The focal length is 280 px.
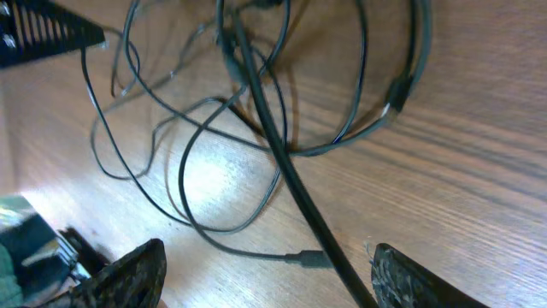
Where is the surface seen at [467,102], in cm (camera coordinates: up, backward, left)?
(2.7, -14.4, -10.3)

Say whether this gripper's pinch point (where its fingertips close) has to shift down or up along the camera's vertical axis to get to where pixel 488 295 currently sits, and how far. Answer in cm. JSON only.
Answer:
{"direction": "down", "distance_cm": 4.4}

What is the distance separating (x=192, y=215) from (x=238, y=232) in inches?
2.65

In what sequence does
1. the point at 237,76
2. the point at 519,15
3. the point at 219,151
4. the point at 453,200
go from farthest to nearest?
the point at 219,151 > the point at 237,76 > the point at 453,200 > the point at 519,15

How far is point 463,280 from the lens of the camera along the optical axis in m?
0.158

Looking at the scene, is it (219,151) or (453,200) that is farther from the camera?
(219,151)

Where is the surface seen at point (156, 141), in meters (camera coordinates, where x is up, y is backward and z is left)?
(0.013, -0.318, 0.131)

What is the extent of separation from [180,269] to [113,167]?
0.177 metres

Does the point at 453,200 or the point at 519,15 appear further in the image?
the point at 453,200

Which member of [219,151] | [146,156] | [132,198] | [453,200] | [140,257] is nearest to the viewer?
[140,257]

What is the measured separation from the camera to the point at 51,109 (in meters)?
0.501

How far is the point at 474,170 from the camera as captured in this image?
14.7 cm

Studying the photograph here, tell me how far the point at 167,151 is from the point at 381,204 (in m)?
0.230

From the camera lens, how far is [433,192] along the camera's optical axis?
161 millimetres

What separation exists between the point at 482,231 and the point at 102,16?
43.8 centimetres

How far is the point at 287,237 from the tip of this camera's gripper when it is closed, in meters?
0.139

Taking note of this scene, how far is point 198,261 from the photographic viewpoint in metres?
0.308

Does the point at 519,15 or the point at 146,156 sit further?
the point at 146,156

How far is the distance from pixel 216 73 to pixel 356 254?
186 mm

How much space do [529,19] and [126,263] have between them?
0.189 meters

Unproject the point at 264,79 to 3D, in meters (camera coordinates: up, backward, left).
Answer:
(0.057, -0.217, 0.005)

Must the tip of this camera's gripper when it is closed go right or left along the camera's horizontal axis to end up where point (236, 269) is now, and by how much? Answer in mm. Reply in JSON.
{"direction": "left", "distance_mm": 34}

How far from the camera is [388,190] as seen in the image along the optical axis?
17.5 centimetres

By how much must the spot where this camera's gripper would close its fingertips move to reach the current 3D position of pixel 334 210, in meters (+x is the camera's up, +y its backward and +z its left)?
(-0.006, -0.105, -0.046)

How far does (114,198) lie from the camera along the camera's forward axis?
16.04 inches

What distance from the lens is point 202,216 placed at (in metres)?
0.291

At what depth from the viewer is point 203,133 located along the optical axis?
269 millimetres
